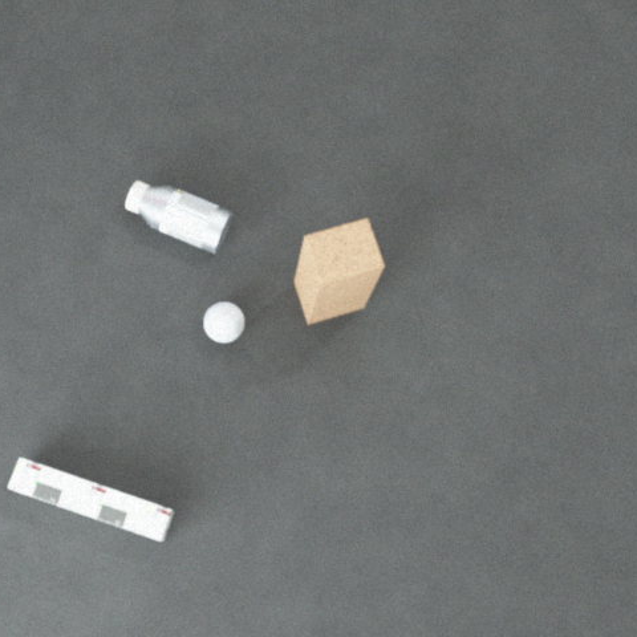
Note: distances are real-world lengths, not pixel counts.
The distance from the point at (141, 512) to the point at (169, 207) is 11.8 inches.
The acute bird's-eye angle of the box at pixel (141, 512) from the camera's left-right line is 18 degrees.
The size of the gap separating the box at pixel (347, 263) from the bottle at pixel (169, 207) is 3.3 inches.
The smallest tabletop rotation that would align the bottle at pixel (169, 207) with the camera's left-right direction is 22 degrees.
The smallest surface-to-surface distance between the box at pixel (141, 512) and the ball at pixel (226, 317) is 6.7 inches.
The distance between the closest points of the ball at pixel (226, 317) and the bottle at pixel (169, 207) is 2.1 inches.
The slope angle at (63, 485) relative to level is 0 degrees.
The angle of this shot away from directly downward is 15 degrees.
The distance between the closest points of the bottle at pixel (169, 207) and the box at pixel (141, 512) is 10.0 inches.
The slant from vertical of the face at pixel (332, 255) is 90 degrees.
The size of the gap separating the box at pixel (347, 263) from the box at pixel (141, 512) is 9.1 inches.
